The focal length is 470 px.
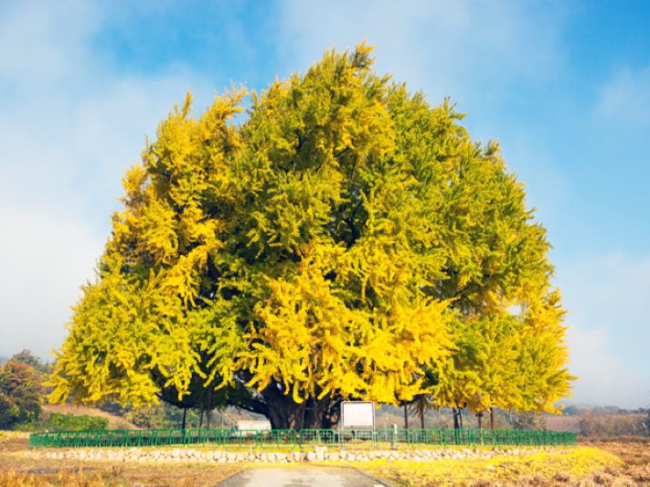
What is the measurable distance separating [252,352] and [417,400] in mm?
11359

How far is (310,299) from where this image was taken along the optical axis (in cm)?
1974

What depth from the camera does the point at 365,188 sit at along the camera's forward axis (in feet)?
77.1

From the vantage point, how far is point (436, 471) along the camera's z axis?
1593 cm

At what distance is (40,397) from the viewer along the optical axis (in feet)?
169

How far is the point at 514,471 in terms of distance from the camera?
17.5 m

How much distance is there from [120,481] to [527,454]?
19.1m

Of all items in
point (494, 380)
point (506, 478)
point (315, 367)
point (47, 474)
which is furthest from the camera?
point (494, 380)

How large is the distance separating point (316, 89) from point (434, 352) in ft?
43.0

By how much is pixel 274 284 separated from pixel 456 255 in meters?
10.2

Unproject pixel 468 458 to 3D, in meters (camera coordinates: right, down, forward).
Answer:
(6.07, 9.10, 20.23)

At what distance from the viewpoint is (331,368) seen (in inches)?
783

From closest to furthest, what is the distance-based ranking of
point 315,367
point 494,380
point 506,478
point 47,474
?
point 47,474, point 506,478, point 315,367, point 494,380

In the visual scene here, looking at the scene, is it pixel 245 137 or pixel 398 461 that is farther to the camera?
pixel 245 137

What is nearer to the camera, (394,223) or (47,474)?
(47,474)

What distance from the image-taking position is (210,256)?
921 inches

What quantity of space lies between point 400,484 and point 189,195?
1538cm

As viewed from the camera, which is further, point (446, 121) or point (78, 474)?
point (446, 121)

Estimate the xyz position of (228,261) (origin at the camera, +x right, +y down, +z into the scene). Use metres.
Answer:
(-4.45, 0.83, 21.52)

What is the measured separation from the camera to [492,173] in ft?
93.0

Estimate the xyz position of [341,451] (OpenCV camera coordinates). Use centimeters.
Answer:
(62, 793, 1803)

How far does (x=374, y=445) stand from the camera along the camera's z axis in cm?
1916

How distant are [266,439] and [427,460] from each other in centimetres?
657
